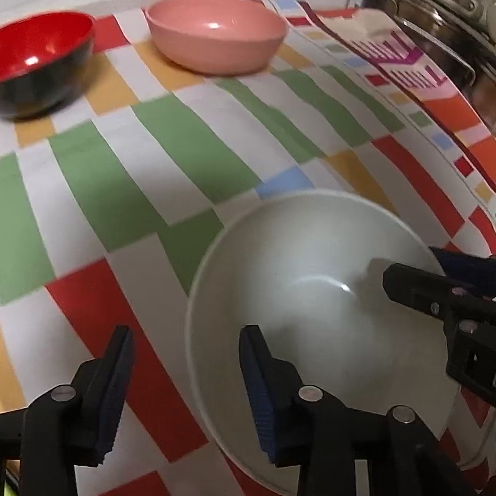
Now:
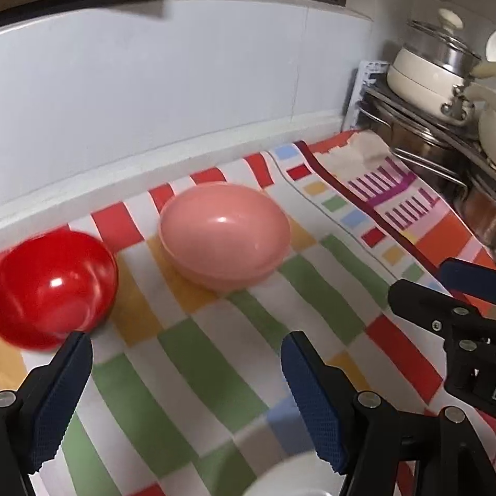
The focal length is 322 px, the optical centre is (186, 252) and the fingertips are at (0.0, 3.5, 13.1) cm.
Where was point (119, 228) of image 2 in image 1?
[106, 35]
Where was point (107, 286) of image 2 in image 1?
[83, 58]
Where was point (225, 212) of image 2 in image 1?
[217, 20]
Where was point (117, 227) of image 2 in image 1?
[104, 34]
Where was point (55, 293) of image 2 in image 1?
[28, 67]
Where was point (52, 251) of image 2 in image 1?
[32, 31]
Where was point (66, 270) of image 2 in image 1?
[43, 46]
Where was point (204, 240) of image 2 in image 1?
[193, 37]
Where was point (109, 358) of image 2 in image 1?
[73, 125]
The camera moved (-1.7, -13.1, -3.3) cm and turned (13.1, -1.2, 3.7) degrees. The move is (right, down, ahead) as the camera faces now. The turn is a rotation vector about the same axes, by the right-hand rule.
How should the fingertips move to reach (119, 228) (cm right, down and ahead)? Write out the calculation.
Match in image 1: (106, 35)
Lens distortion: too large to triangulate
Estimated depth ~ 36.1 cm
Right of the camera = (x - centre x) * depth / focal length = (119 - 186) * 36.1 / 322 = -7.5 cm
Down from the camera = (y - centre y) * depth / focal length = (228 - 252) * 36.1 / 322 = -2.7 cm
Offset = (right, down, depth) - fingertips = (-7.5, -2.7, 36.1) - (0.0, 3.5, 13.1) = (-7.5, -6.2, 23.0) cm
If I closed now, would that point be between the fingertips? no
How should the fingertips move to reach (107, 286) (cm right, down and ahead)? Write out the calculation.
Match in image 1: (83, 58)
Lens distortion: too large to triangulate
Estimated depth ~ 26.1 cm
Right of the camera = (x - centre x) * depth / focal length = (107 - 186) * 26.1 / 322 = -6.4 cm
Down from the camera = (y - centre y) * depth / focal length = (286 - 252) * 26.1 / 322 = 2.8 cm
Offset = (right, down, depth) - fingertips = (-6.4, 2.8, 26.1) - (0.0, 3.5, 13.1) = (-6.4, -0.7, 13.0) cm
If I closed now, would that point be between the fingertips? no
